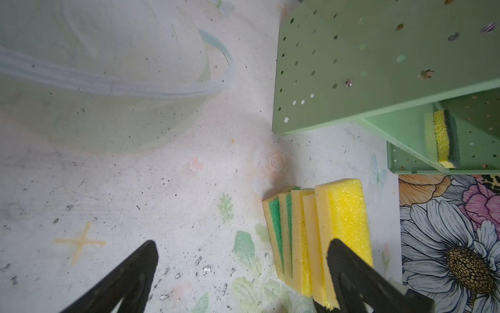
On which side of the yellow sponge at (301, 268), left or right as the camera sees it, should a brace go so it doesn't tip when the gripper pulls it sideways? left
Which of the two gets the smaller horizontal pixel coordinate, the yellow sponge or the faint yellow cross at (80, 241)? the faint yellow cross
